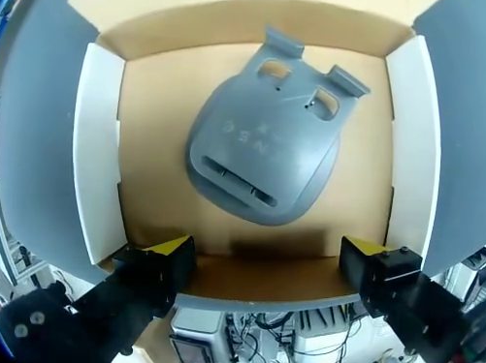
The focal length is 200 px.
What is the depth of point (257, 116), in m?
0.105
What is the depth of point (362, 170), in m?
0.121
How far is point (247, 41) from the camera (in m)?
0.113
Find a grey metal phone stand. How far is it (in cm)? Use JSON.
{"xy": [263, 156], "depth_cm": 10.7}
